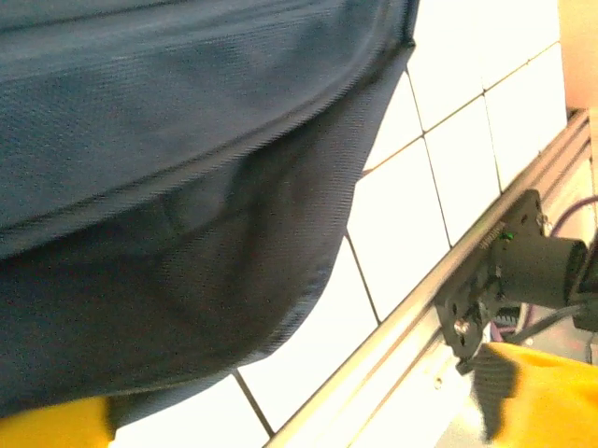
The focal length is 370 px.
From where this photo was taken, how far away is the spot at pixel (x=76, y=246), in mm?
126 mm.
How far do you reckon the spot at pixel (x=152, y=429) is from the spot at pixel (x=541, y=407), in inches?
6.2 in.
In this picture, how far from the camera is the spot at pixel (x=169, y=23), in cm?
14.1 cm.
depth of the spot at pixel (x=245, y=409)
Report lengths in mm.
193 mm.
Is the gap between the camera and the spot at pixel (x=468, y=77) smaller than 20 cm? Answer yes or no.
No.
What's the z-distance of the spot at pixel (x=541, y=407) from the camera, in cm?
7.0 cm.
